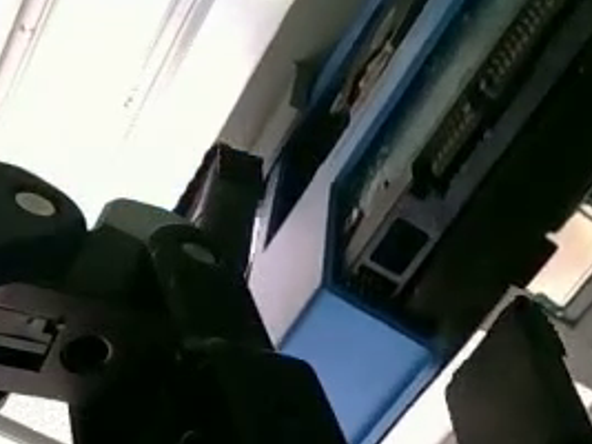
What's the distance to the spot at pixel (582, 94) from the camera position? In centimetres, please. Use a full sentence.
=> The spot at pixel (582, 94) appears at a camera distance of 11.7 centimetres.
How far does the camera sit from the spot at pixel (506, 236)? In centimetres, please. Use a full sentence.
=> The spot at pixel (506, 236) lies at roughly 12.6 centimetres from the camera.
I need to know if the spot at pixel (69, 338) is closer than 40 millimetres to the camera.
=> no
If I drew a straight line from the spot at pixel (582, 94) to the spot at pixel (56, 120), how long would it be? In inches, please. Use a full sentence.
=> The Euclidean distance from the spot at pixel (582, 94) to the spot at pixel (56, 120) measures 8.2 inches.
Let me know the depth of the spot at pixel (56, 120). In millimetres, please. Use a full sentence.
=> Looking through the camera, the spot at pixel (56, 120) is about 290 millimetres away.
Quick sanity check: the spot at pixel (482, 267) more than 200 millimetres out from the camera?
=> no
